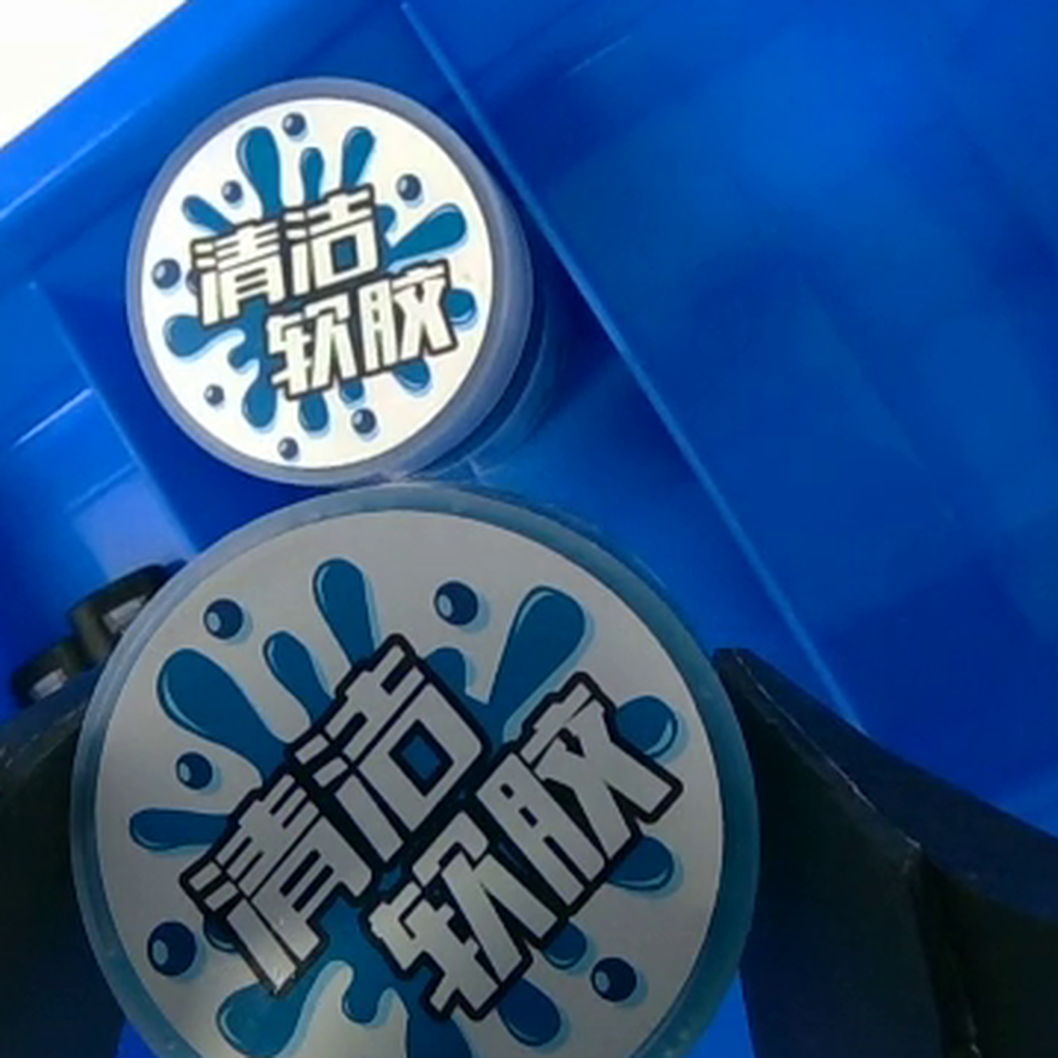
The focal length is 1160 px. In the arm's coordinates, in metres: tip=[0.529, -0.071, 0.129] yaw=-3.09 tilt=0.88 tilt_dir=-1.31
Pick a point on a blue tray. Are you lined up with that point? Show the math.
Blue tray: pixel (968, 237)
Where the gripper would land if lowered straight down: (576, 607)
Gap right in the picture ≈ 0.077 m
Gap up in the picture ≈ 0.075 m
Picture right, in the arm's axes = (cos(yaw), sin(yaw)) = (cos(-3.09), sin(-3.09)) = (-0.999, -0.052)
Picture up, in the arm's axes = (-sin(yaw), cos(yaw)) = (0.052, -0.999)
Move = gap right × picture right + gap up × picture up = 0.077 × (-0.999, -0.052) + 0.075 × (0.052, -0.999) = (-0.073, -0.079) m
Goal = tip + move = (0.529, -0.071) + (-0.073, -0.079) = (0.456, -0.150) m
Distance to move = √((-0.073)² + (-0.079)²) = 0.108 m
Lined up (within 0.02 m)? 0.108 ≥ 0.02, so no
